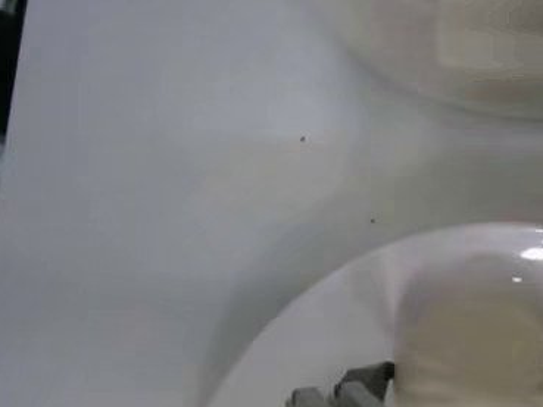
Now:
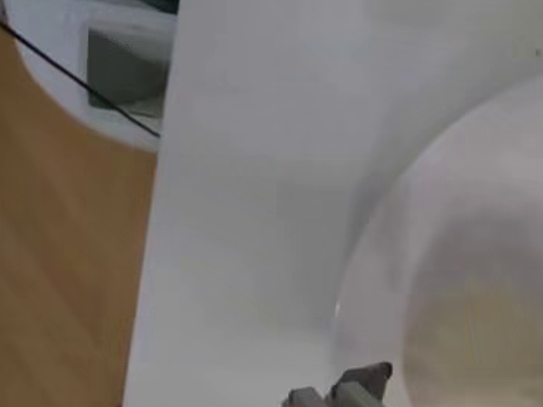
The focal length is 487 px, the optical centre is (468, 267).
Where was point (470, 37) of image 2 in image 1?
[302, 212]
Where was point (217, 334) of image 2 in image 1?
out of view
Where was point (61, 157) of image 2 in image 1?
out of view
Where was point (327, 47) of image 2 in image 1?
[157, 237]
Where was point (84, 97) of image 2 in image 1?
out of view
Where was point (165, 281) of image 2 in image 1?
out of view
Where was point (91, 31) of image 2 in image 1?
out of view
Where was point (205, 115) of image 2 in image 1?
[26, 320]
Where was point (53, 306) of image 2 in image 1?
out of view
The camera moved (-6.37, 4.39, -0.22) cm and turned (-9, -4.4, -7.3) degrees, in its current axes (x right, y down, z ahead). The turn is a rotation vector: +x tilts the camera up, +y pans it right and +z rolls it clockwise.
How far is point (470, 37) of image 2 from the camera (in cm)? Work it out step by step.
Same point in image 1: (302, 212)
Lens distortion: small
With the camera's turn undone = (302, 212) rotated by (9, 4.4, 7.3) degrees = (351, 116)
Disparity in x = 351 - 470 = -119 px
Pixels from centre = 351 - 468 = -117 px
Depth = (focal length * move right - pixels from centre * move ahead) / disparity = (487 * (-6.37) - (-117) * (-0.22)) / (-119) = (-3102.19 - 25.74) / (-119) = -3127.93 / (-119) = 26.3 cm
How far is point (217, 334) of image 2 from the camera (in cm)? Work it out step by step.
Same point in image 1: out of view, so can't triangulate
Depth by eye ≈ 27.5 cm
